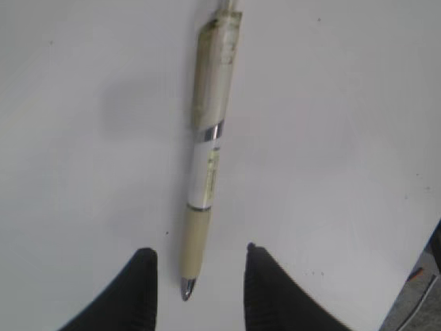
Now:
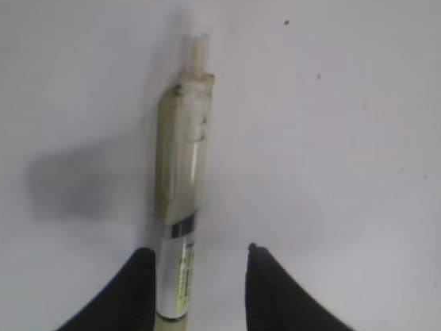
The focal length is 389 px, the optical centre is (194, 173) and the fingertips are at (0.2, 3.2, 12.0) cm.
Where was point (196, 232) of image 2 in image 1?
[221, 140]
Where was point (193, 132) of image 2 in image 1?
[224, 56]
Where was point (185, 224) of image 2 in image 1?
[214, 129]
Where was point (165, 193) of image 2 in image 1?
[199, 108]
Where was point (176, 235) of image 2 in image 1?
[207, 138]
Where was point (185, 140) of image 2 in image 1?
[218, 62]
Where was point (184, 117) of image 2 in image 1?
[218, 44]
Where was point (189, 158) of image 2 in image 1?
[220, 77]
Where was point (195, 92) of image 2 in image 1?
[227, 24]
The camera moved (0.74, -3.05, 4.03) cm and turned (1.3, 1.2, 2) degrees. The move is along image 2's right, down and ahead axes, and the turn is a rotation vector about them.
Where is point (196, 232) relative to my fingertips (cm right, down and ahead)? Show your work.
In image 1: (221, 140)
Lens distortion: small
With the camera's turn undone = (221, 140) rotated by (-1.3, -1.2, -2) degrees = (212, 148)
Parallax in y = 148 - 232 = -84 px
Pixels from centre = 148 - 173 = -25 px
Depth = (focal length * move down - pixels from centre * move ahead) / parallax = (389 * (-3.05) - (-25) * 4.03) / (-84) = (-1186.45 - (-100.75)) / (-84) = -1085.7 / (-84) = 12.9 cm
Right of the camera = (x - centre x) * depth / focal length = (196 - 194) * 12.9 / 389 = 0.1 cm
Down from the camera = (y - centre y) * depth / focal length = (232 - 173) * 12.9 / 389 = 2.0 cm
Offset = (right, down, depth) - fingertips = (0.1, 2.0, 12.9) - (0.2, 3.2, 12.0) = (-0.1, -1.2, 0.9) cm
If I closed now, would that point be between the fingertips? maybe
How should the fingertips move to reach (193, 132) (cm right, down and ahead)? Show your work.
In image 1: (224, 56)
Lens distortion: small
With the camera's turn undone = (224, 56) rotated by (-1.3, -1.2, -2) degrees = (212, 65)
Parallax in y = 65 - 132 = -67 px
Pixels from centre = 65 - 173 = -108 px
Depth = (focal length * move down - pixels from centre * move ahead) / parallax = (389 * (-3.05) - (-108) * 4.03) / (-67) = (-1186.45 - (-435.24)) / (-67) = -751.21 / (-67) = 11.2 cm
Right of the camera = (x - centre x) * depth / focal length = (193 - 194) * 11.2 / 389 = 0.0 cm
Down from the camera = (y - centre y) * depth / focal length = (132 - 173) * 11.2 / 389 = -1.2 cm
Offset = (right, down, depth) - fingertips = (0.0, -1.2, 11.2) - (0.2, 3.2, 12.0) = (-0.2, -4.4, -0.8) cm
If I closed now, would that point be between the fingertips? no
